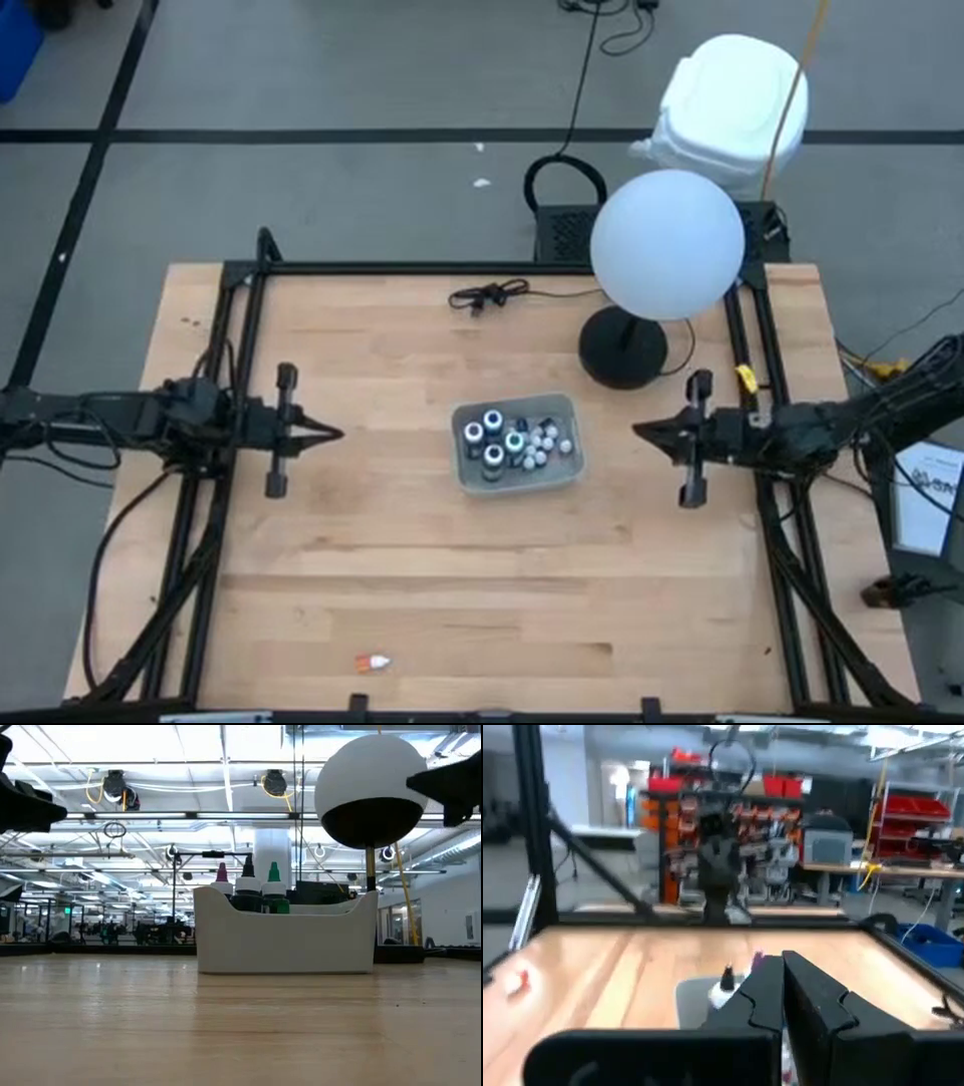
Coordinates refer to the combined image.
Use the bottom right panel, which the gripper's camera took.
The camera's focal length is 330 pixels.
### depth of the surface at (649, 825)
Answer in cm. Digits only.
260.3

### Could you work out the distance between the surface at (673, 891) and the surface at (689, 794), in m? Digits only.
0.748

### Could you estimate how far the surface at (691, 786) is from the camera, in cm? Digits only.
230.6

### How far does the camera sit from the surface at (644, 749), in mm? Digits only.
4476

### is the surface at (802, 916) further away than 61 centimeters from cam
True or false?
true

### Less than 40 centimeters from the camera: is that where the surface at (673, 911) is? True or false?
false

